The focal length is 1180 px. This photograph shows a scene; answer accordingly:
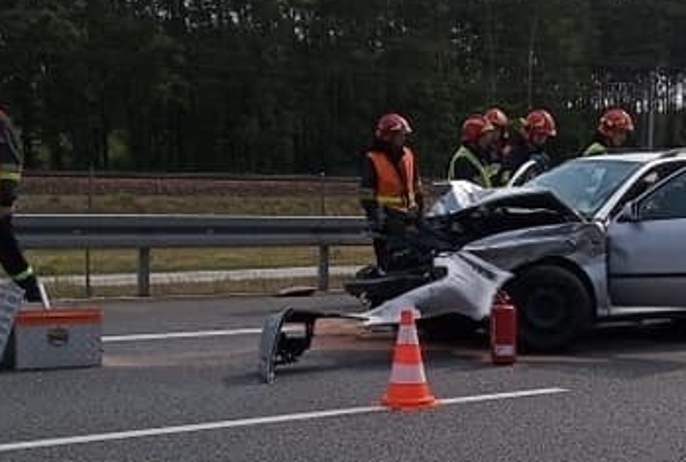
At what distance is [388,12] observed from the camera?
58647mm

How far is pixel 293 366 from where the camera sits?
8.32 m

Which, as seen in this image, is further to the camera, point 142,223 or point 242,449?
point 142,223

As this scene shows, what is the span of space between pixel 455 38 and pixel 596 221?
177 ft

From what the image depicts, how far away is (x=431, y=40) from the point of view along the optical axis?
58.5 m

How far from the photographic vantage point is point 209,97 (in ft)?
188

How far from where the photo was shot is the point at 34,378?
7.89 meters

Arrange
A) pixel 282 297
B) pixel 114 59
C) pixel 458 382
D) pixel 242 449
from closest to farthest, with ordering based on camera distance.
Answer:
pixel 242 449 → pixel 458 382 → pixel 282 297 → pixel 114 59

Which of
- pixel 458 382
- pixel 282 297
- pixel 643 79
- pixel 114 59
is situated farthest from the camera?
pixel 643 79

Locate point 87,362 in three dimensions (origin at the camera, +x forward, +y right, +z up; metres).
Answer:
(8.32, -1.71, -0.88)

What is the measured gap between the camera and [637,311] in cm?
924

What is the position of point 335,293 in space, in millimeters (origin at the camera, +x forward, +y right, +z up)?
(13286, -76, -695)

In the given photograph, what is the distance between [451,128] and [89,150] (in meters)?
17.4

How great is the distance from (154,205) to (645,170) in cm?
2342

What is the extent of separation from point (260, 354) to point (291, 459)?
2.17 metres

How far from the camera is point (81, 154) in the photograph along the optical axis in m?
58.3

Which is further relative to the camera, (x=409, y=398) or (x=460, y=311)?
(x=460, y=311)

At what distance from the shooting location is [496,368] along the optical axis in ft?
27.2

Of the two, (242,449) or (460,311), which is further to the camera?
(460,311)

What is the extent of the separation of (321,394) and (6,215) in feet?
11.7

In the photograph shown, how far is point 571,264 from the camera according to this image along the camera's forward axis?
8958 mm

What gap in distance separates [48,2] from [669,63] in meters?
35.3

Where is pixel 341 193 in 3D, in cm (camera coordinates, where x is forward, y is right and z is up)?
(3752, -4, 119)
